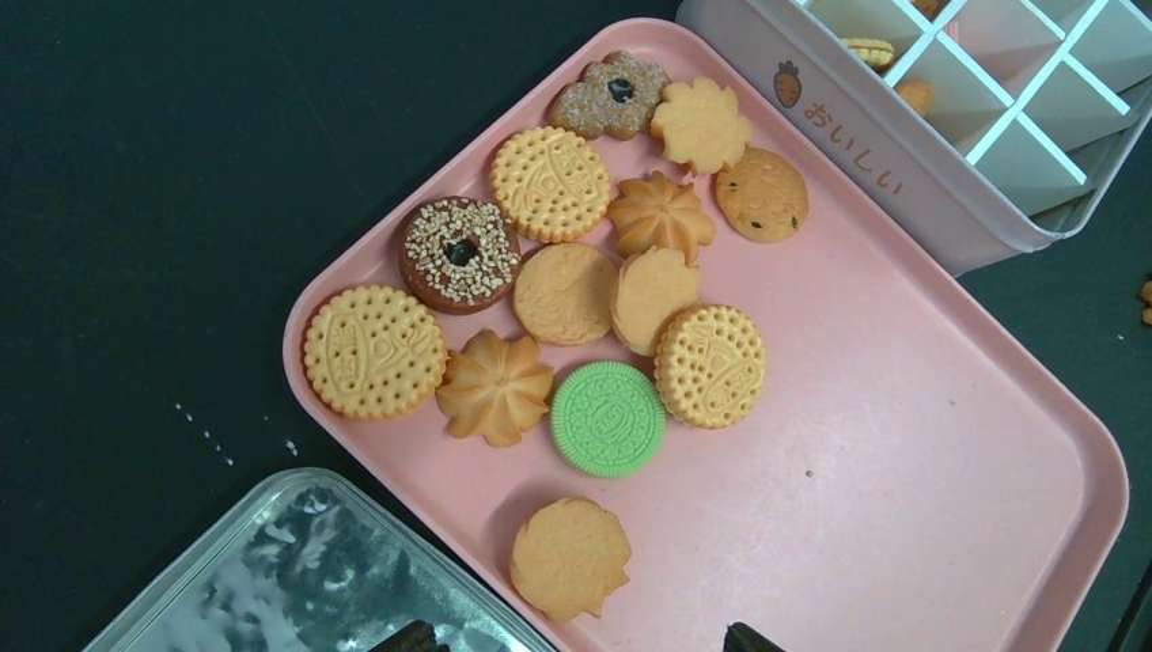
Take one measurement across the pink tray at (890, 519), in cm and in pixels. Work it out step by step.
Physical size ≈ 21.9 cm
Opposite edges: (533, 621), (903, 232)
Size in pixels = sqrt((903 - 533)^2 + (621 - 232)^2) = 537 px
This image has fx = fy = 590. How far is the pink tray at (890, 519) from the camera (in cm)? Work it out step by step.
Depth = focal length * physical size / size in pixels = 590 * 21.9 / 537 = 24.1 cm
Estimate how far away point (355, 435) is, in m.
0.207
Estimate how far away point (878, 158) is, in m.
0.242
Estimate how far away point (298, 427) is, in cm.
21.1
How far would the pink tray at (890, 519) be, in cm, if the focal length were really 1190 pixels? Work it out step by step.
Depth = focal length * physical size / size in pixels = 1190 * 21.9 / 537 = 48.5 cm
